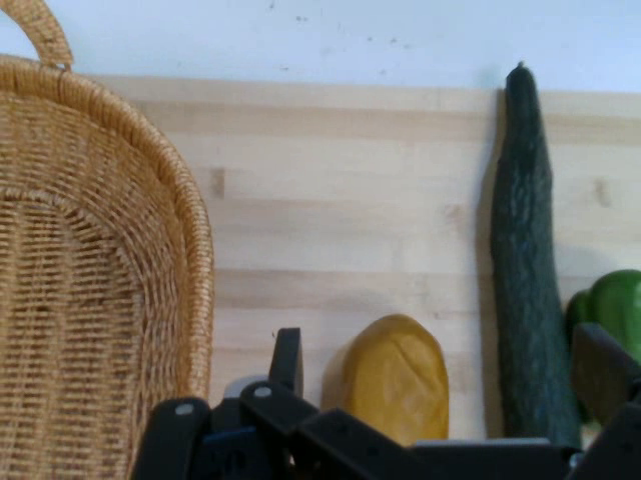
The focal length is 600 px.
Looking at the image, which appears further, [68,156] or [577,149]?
[577,149]

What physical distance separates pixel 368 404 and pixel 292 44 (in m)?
0.27

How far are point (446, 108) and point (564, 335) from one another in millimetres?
176

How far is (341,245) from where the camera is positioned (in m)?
0.37

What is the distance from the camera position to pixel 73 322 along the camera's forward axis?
336mm

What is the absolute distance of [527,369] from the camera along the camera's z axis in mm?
313

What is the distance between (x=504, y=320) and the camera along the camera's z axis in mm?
334

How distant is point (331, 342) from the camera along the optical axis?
34.7 centimetres

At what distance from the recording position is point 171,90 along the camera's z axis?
1.351 ft

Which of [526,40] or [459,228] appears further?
[526,40]

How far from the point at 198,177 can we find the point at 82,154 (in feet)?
0.23

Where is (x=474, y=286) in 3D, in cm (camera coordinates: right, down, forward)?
(9.2, 2.8, 36.6)

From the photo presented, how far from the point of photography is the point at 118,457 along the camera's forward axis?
30.9 cm

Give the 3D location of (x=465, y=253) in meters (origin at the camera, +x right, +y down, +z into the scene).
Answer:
(0.089, 0.009, 0.375)

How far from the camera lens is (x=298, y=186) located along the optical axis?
387mm

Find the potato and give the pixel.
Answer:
[395,377]

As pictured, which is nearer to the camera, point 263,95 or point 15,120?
point 15,120

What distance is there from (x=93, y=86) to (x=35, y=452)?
19.0 centimetres
